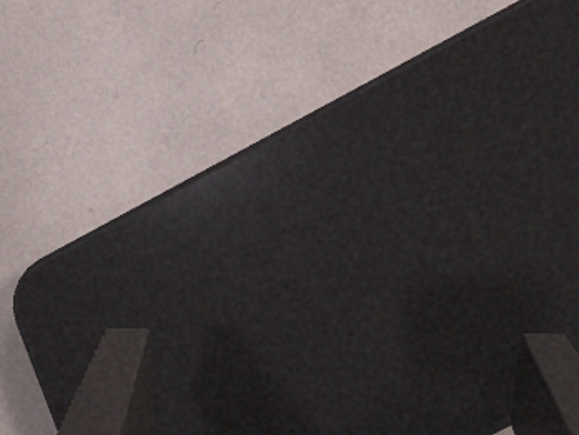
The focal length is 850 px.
1. need distance the spot at (290, 345) to the phone at (421, 260)
Reply in plain English.
About 0.031 metres.
2. Tell me how far into the scene the phone at (421, 260) sits, measured from the camera. Reply in plain English.
Around 0.168 metres.
3. So how far away from us is the spot at (516, 310) in this picture? Reply in plain English.
Maybe 0.164 metres.
4. distance camera the spot at (165, 77)
Reply in plain English.
Around 0.193 metres.
5. What's the camera depth reading for the spot at (290, 345)? Reply in plain English.
That's 0.172 metres.
6. Could you work out the distance between the spot at (516, 310) and the spot at (178, 302)? Reply in plain English.
They're about 0.067 metres apart.
